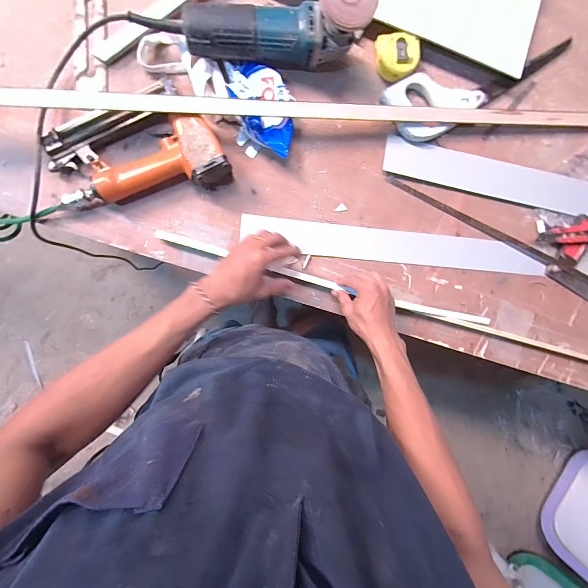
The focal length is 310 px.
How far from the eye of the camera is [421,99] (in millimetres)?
523

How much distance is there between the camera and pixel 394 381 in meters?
0.41

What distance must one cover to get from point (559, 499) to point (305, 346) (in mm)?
1894

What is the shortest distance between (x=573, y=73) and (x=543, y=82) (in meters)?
0.06

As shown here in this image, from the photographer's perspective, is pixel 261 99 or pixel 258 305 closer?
pixel 261 99

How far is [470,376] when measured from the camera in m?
1.53

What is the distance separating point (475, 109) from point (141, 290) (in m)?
1.30

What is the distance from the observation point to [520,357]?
0.59 metres

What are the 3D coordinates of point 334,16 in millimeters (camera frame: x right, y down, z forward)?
(52, -359, 399)

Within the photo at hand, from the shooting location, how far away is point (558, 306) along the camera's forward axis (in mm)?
584

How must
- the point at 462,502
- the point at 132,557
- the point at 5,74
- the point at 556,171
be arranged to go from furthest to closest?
1. the point at 556,171
2. the point at 5,74
3. the point at 462,502
4. the point at 132,557

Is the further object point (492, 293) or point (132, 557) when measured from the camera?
point (492, 293)

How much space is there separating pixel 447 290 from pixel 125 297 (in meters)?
1.26

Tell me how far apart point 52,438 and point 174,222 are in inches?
12.89

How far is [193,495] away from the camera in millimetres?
190

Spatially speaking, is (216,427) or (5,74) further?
(5,74)

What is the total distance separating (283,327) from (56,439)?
111.4cm

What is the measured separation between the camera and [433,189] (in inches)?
21.54

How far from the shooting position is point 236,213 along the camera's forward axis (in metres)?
0.51

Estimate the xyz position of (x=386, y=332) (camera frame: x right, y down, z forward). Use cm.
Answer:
(13.1, 5.5, 43.8)

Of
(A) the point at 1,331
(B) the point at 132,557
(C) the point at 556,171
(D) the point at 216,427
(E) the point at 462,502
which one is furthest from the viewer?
(A) the point at 1,331

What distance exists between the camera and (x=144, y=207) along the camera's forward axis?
1.627 ft

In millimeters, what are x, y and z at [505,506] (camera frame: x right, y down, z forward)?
(1037, 1043, 1515)
